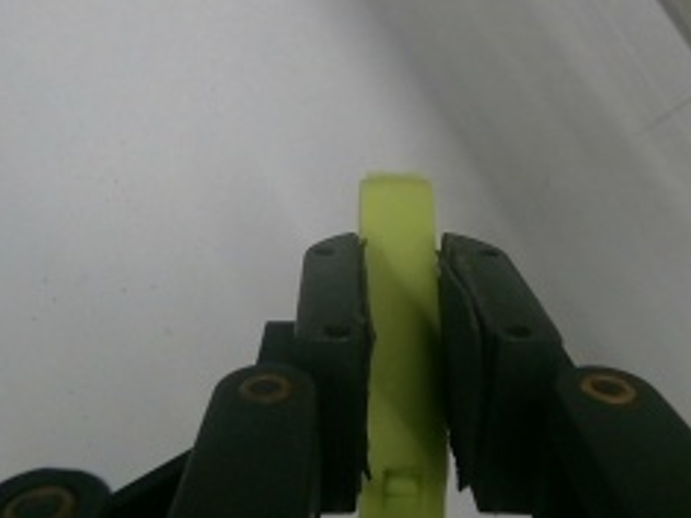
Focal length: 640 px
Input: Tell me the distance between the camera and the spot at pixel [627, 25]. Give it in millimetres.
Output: 176
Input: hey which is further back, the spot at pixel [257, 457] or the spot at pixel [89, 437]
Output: spot at pixel [89, 437]
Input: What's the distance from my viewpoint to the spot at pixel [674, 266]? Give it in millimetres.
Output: 171
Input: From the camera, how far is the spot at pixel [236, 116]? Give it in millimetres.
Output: 178
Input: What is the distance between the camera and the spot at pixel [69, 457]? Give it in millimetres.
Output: 172
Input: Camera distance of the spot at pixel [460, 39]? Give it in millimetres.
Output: 178
